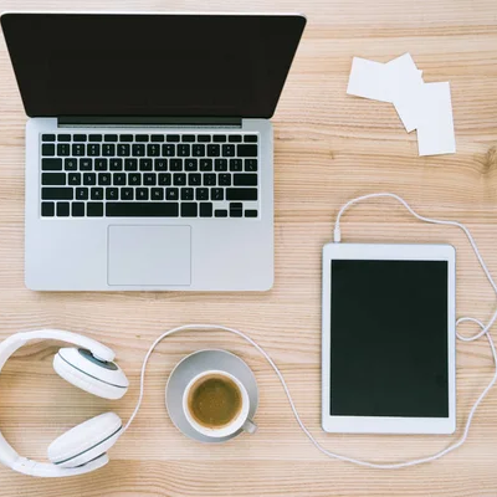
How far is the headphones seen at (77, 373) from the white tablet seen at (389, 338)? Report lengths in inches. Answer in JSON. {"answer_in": 15.6}
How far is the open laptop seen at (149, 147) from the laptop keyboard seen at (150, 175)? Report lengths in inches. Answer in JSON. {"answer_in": 1.4}
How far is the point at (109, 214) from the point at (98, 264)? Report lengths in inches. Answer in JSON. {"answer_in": 2.5}
